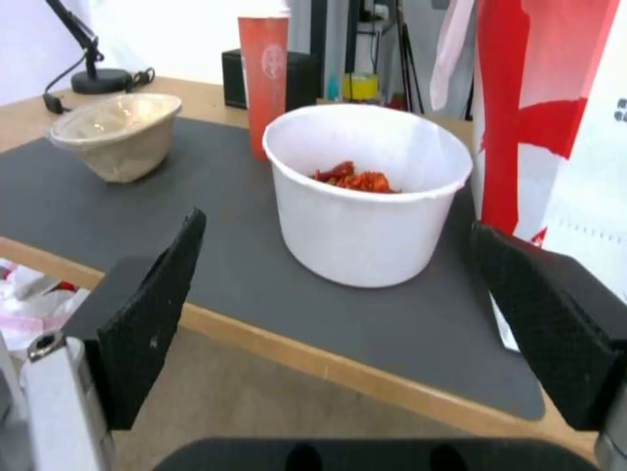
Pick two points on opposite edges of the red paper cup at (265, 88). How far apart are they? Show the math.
True size ≈ 6.4 cm
Edge pixels: (245, 88), (285, 88)
Apparent size = 285 − 245 = 40 px
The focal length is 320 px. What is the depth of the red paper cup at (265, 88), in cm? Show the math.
Depth = focal length × true size ÷ apparent size = 320 × 6.4 ÷ 40 = 51.2 cm
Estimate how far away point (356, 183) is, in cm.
43.3
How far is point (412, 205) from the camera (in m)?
0.281
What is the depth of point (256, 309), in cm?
31.4
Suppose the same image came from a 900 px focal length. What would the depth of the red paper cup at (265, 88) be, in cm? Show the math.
Depth = focal length × true size ÷ apparent size = 900 × 6.4 ÷ 40 = 144.0 cm
